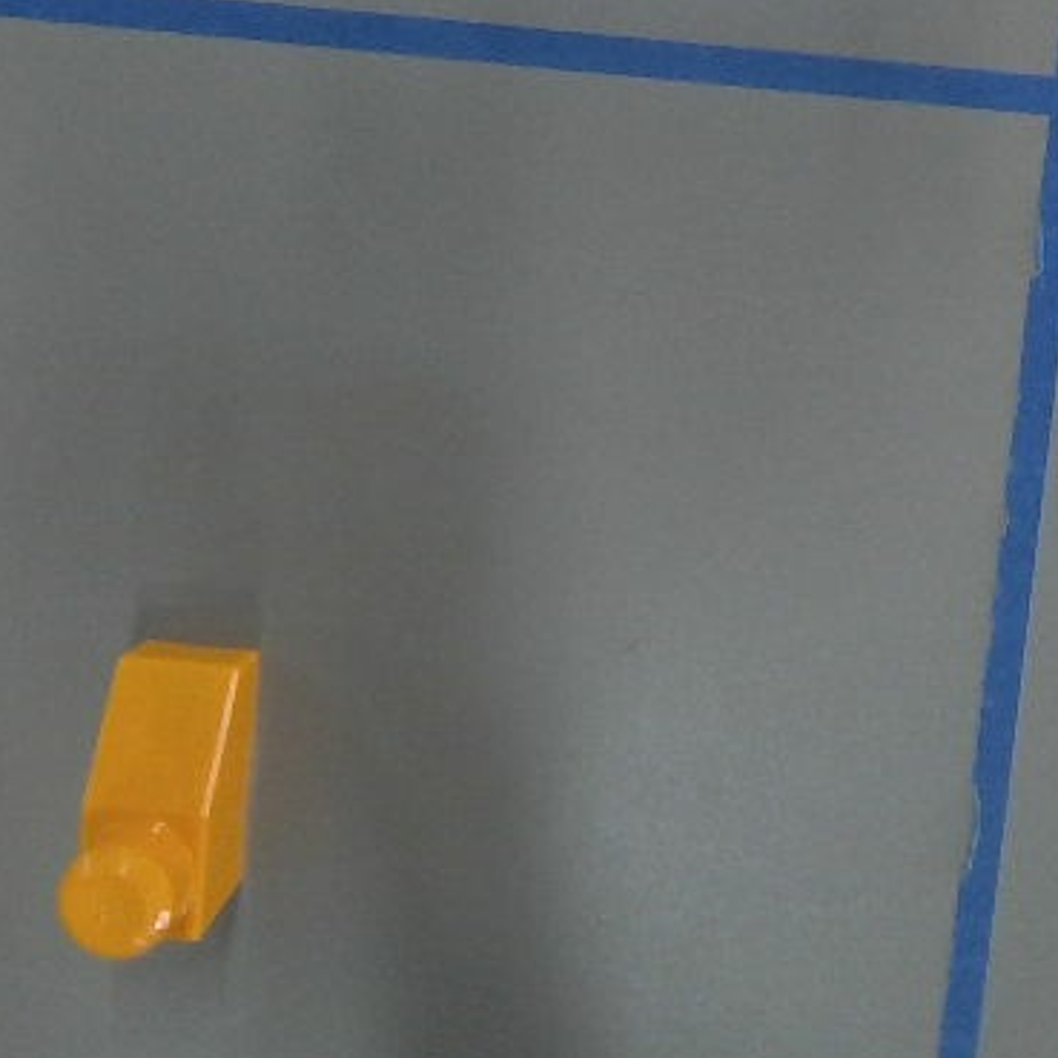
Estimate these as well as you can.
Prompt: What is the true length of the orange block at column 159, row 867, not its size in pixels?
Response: 3.0 inches or so.

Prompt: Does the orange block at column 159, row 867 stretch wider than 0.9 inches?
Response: Yep.

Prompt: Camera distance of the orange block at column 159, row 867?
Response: 12.0 inches from the camera.

